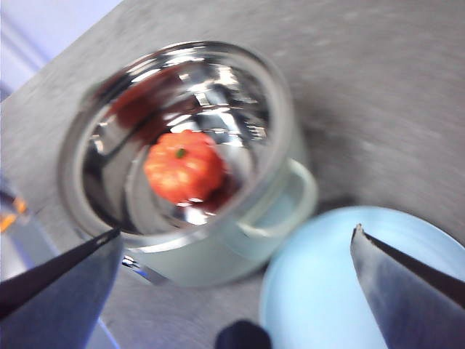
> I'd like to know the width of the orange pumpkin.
7.9 centimetres
